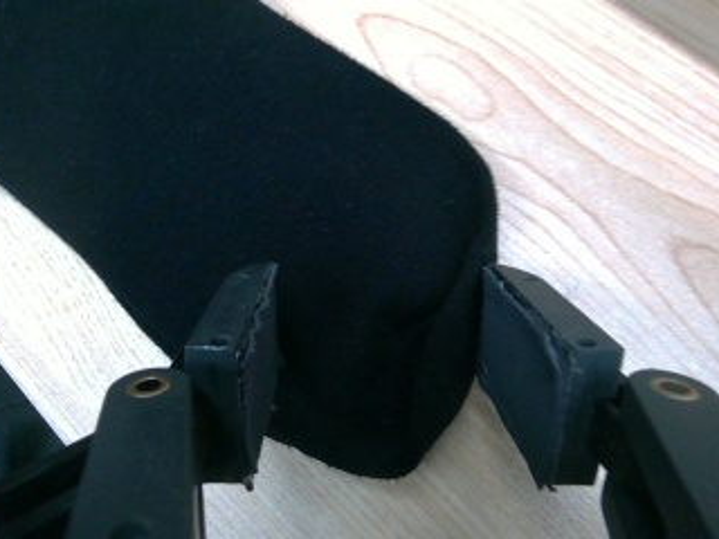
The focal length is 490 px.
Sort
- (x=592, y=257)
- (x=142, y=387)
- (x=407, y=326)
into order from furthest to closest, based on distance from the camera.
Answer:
(x=592, y=257) > (x=407, y=326) > (x=142, y=387)

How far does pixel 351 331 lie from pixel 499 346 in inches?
1.08

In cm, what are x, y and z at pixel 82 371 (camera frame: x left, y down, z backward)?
(6.9, 2.6, -11.8)

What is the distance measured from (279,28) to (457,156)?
6.4 cm

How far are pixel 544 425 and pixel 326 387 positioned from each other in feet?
0.13

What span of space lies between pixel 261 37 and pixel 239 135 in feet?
0.12

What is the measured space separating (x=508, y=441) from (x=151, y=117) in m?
0.12

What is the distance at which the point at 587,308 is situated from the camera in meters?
0.11

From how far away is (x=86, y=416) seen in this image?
0.12 metres

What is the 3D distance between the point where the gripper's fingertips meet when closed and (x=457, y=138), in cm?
4.2

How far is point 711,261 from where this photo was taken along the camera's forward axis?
0.12 m

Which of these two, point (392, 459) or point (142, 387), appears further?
point (392, 459)

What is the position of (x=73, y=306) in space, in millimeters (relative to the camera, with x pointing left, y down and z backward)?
(74, 10, -122)

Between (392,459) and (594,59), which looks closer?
(392,459)

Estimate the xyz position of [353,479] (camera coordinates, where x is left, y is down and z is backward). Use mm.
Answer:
(1, 44, -103)

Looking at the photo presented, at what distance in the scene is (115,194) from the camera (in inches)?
4.88

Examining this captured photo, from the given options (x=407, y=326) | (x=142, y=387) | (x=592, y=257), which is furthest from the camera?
(x=592, y=257)

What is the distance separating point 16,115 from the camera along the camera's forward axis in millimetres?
130

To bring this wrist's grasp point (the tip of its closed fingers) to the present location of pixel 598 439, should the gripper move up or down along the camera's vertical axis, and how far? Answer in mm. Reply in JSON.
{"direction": "down", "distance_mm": 17}

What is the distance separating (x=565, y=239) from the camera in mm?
118

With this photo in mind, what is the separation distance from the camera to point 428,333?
0.10 metres

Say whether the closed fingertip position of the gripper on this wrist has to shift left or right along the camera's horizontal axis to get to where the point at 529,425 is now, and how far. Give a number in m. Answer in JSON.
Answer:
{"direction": "right", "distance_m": 0.023}

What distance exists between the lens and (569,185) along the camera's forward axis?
4.73 inches

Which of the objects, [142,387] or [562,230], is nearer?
[142,387]

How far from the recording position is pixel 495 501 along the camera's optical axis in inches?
4.23

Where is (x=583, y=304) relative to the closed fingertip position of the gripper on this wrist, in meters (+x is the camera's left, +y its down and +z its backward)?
(-0.048, 0.002, -0.002)

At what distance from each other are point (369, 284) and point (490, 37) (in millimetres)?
79
